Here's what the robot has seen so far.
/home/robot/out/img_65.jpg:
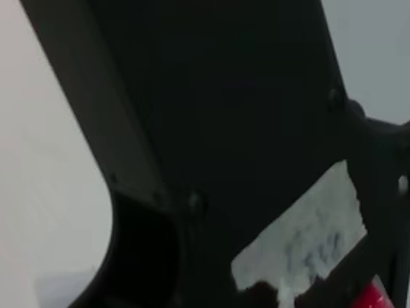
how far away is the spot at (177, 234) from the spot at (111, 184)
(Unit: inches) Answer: 0.7 in.
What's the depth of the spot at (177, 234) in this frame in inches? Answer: 5.4 in.
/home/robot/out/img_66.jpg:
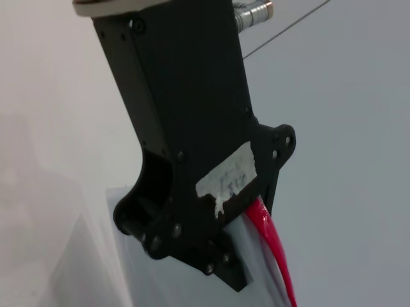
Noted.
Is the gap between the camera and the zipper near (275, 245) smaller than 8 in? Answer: Yes.
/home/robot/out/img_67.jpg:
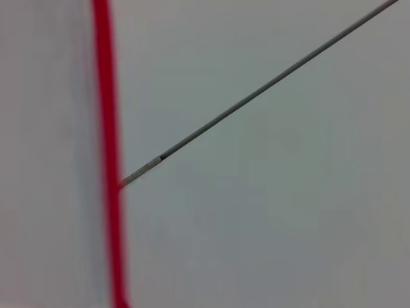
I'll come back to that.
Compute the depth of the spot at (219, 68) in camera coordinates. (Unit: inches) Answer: 13.2 in.
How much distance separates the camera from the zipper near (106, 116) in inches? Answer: 14.3 in.
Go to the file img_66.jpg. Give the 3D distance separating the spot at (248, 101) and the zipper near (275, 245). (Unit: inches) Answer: 2.5 in.
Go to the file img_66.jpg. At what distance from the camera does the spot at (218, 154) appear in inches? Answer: 5.5 in.
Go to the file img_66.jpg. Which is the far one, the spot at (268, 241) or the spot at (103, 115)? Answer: The spot at (103, 115).
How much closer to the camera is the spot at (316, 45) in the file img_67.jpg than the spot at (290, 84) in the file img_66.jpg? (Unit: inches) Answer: 6.2 in.
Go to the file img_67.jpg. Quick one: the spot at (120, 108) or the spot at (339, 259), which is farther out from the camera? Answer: The spot at (120, 108).
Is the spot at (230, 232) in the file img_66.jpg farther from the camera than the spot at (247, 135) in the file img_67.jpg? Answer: No.
